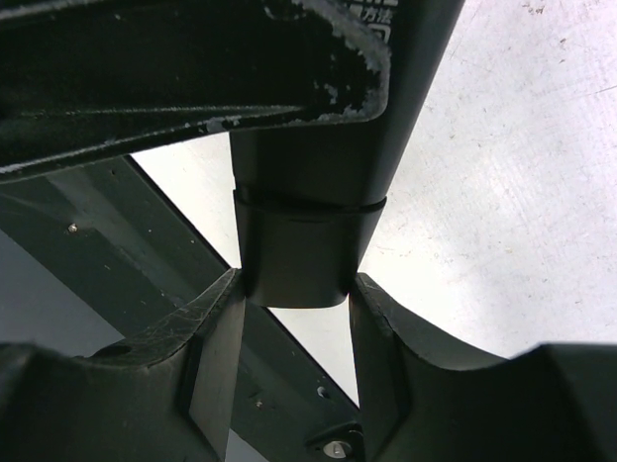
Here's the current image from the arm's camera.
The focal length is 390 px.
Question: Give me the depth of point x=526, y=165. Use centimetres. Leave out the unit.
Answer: 26.7

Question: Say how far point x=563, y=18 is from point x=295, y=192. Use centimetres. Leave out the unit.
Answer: 22.6

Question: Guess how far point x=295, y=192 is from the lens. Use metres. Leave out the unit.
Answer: 0.097

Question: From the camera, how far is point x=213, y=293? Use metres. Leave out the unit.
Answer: 0.115

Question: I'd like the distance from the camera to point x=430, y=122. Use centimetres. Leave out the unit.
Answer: 25.6

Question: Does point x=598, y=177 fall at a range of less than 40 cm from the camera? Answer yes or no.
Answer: Yes.

